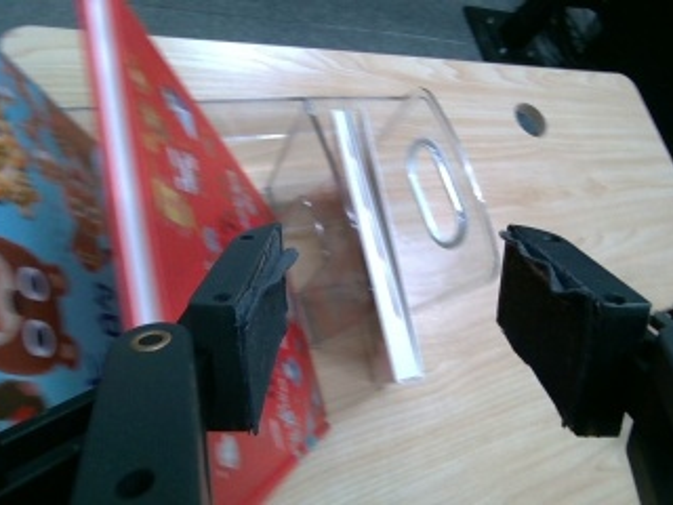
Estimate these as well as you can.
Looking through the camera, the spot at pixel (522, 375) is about 0.428 m away.
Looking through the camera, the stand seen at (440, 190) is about 0.311 m away.
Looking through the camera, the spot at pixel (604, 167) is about 0.586 m away.
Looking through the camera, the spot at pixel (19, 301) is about 0.146 m away.
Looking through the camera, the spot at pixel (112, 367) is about 0.066 m away.
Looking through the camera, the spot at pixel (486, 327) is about 0.433 m away.
